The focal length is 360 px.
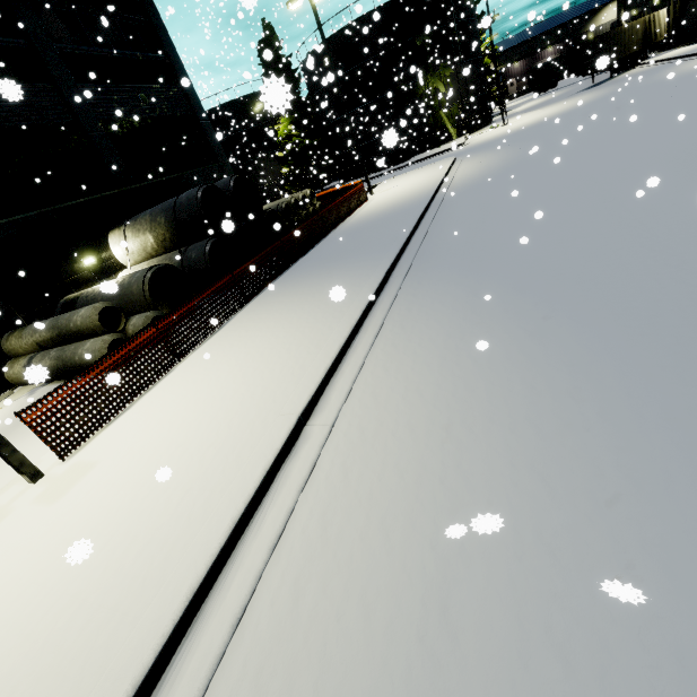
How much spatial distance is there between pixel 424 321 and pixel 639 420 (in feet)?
11.6

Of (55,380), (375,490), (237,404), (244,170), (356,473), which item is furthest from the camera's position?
(244,170)

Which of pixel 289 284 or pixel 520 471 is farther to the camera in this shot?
pixel 289 284

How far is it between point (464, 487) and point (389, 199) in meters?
17.3

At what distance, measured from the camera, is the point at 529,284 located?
6.16m

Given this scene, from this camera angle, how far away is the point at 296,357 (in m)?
6.32

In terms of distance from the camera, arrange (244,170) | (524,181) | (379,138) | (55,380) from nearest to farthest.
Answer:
1. (55,380)
2. (524,181)
3. (379,138)
4. (244,170)

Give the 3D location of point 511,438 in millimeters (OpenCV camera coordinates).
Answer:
(1616, 895, 3594)

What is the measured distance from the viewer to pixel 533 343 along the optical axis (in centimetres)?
474

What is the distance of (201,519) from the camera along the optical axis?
3802 mm

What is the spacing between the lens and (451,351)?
525 cm

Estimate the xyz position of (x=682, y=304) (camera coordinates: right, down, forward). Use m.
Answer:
(4.04, -0.53, 4.39)

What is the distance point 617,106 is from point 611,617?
25395mm

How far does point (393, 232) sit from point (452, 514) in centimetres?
1014

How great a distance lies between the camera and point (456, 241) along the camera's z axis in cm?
954

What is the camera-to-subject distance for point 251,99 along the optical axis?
41.5 metres

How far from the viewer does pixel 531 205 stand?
9.91 meters

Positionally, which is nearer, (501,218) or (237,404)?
(237,404)

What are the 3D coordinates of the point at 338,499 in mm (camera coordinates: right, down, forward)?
(-103, 1552, 3709)

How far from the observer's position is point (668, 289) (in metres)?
4.72

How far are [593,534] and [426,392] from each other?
2327mm

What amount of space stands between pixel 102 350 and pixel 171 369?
3.17 m

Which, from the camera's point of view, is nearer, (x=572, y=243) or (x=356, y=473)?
(x=356, y=473)
